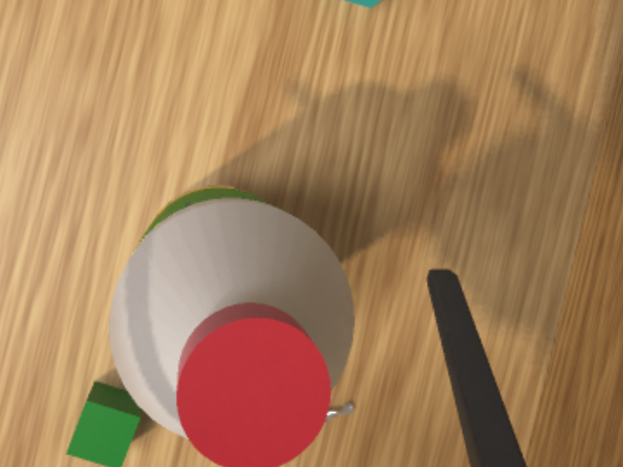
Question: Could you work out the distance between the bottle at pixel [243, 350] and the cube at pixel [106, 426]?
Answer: Roughly 17.5 cm.

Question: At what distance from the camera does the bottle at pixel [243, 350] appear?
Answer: Roughly 12.2 cm.

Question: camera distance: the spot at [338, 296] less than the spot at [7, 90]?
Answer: Yes.

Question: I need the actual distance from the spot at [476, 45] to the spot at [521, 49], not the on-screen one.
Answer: Roughly 2.4 cm.

